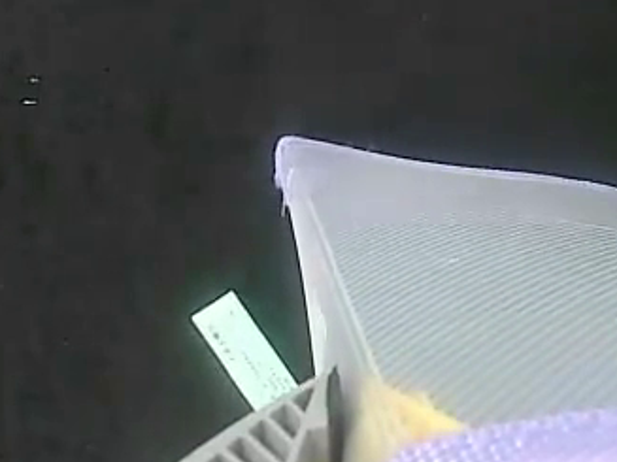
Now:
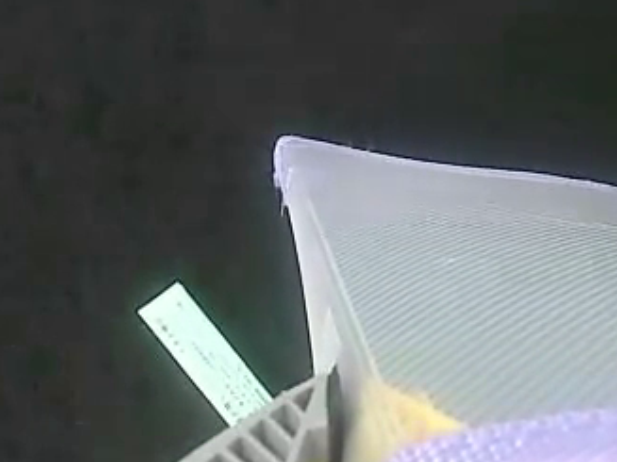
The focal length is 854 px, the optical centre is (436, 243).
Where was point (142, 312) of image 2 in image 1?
[195, 318]
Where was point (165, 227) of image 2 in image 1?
[220, 234]
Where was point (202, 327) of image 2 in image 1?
[253, 336]
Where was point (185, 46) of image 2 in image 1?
[252, 58]
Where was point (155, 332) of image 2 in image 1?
[206, 339]
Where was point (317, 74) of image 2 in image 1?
[378, 94]
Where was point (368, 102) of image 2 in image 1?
[425, 124]
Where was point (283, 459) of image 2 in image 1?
on the gripper
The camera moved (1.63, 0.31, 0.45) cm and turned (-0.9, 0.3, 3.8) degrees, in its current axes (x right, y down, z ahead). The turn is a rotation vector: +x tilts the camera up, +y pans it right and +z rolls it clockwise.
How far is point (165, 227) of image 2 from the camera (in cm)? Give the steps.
Same point in image 1: (220, 234)
Lens distortion: small
Corrected for the turn = (220, 234) rotated by (0.9, -0.3, -3.8) degrees = (215, 235)
Disparity in x = 215 - 165 = 50 px
Pixels from centre = 215 - 436 = -221 px
Depth = (focal length · move right - pixels from centre · move ahead) / disparity = (854 · 1.63 - (-221) · 0.45) / 50 = (1392.02 - (-99.45)) / 50 = 1491.47 / 50 = 29.8 cm
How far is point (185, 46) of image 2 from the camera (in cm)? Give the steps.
Same point in image 1: (252, 58)
Lens distortion: small
Corrected for the turn = (252, 58) rotated by (0.9, -0.3, -3.8) degrees = (234, 57)
Disparity in x = 234 - 185 = 49 px
Pixels from centre = 234 - 436 = -202 px
Depth = (focal length · move right - pixels from centre · move ahead) / disparity = (854 · 1.63 - (-202) · 0.45) / 49 = (1392.02 - (-90.9)) / 49 = 1482.92 / 49 = 30.3 cm
